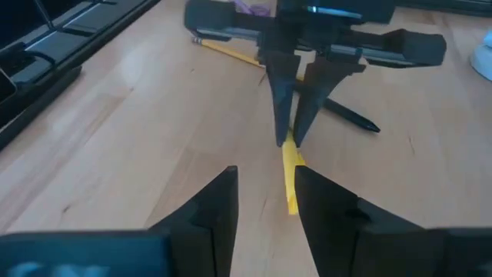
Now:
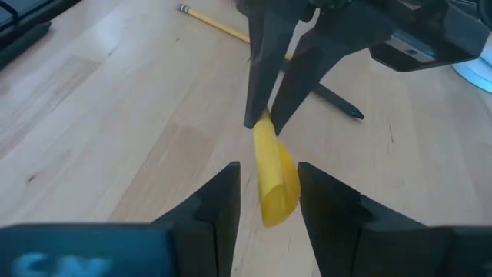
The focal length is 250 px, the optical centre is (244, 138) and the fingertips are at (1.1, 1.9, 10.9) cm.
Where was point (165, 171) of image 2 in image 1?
[186, 194]
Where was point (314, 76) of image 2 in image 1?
[319, 99]
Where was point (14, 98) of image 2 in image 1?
[53, 136]
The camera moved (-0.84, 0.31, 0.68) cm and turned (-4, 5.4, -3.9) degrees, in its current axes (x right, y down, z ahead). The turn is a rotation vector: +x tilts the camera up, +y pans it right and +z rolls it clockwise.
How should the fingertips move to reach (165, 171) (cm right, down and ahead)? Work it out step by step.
Match in image 1: (186, 194)
Lens distortion: small
Corrected for the turn = (186, 194) rotated by (4, -5.4, 3.9) degrees = (158, 172)
Parallax in x = 158 - 165 = -7 px, too small to triangulate
Estimated depth ≈ 18.8 cm
Right of the camera = (x - centre x) × depth / focal length = (165 - 244) × 18.8 / 250 = -5.9 cm
Down from the camera = (y - centre y) × depth / focal length = (171 - 138) × 18.8 / 250 = 2.5 cm
Offset = (right, down, depth) - fingertips = (-5.9, 2.5, 18.8) - (1.1, 1.9, 10.9) = (-7.0, 0.6, 7.9) cm
If I closed now, would that point be between the fingertips? no
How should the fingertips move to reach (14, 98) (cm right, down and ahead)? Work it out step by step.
Match in image 1: (53, 136)
Lens distortion: small
Corrected for the turn = (53, 136) rotated by (4, -5.4, 3.9) degrees = (13, 103)
Parallax in y = 103 - 98 = 5 px, too small to triangulate
Estimated depth ≈ 20.9 cm
Right of the camera ≈ -19.5 cm
Down from the camera ≈ -3.4 cm
Offset = (right, down, depth) - fingertips = (-19.5, -3.4, 20.9) - (1.1, 1.9, 10.9) = (-20.6, -5.3, 10.0) cm
If I closed now, would that point be between the fingertips? no
